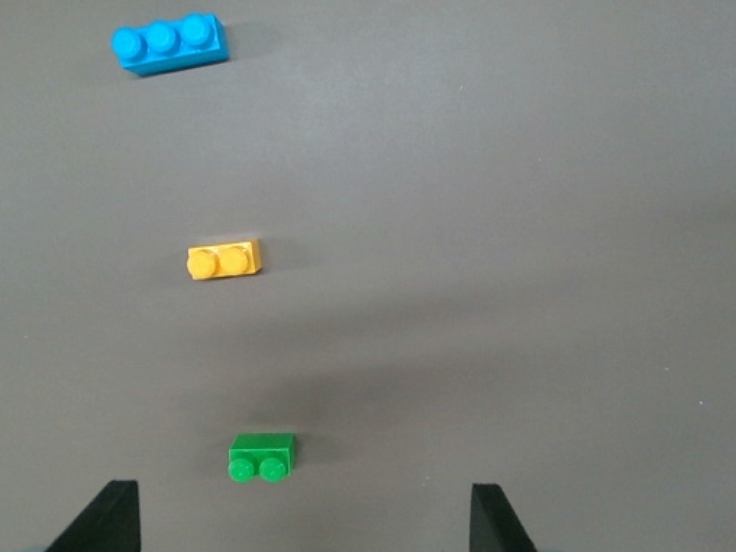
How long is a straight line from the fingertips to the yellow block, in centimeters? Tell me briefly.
approx 39.6 centimeters

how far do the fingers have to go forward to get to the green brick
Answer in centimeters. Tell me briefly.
Approximately 39.9 centimeters.

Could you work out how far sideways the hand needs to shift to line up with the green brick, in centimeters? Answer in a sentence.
That's 7.3 centimeters left.

